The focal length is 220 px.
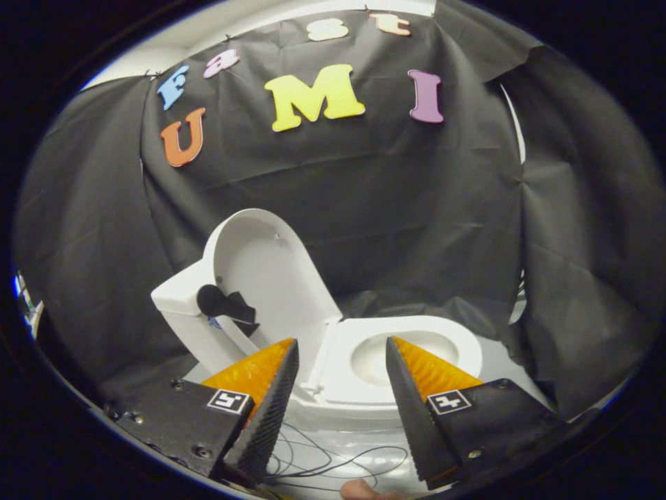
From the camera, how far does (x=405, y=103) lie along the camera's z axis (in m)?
0.67

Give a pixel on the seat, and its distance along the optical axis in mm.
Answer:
[410,330], 504 mm

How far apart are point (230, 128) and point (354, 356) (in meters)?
1.11

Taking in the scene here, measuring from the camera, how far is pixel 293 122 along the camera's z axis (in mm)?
754

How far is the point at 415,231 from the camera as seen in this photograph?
3.079 ft

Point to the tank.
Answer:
(188, 312)

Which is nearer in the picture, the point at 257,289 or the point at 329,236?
the point at 257,289

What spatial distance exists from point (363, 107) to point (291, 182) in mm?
467

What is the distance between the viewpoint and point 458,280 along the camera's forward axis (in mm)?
950

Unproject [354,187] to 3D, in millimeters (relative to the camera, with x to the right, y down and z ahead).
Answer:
(84, -292, 882)

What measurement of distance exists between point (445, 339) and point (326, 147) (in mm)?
864

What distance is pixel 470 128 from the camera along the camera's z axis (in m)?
0.63

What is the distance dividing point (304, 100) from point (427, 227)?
0.82 metres

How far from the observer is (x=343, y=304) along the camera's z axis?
1141 mm

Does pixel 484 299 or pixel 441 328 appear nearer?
pixel 441 328

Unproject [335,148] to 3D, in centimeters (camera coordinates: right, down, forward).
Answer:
(0.4, -46.4, 81.3)

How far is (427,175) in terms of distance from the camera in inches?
32.53

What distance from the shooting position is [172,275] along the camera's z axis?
103.5 centimetres

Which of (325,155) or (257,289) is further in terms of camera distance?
(325,155)
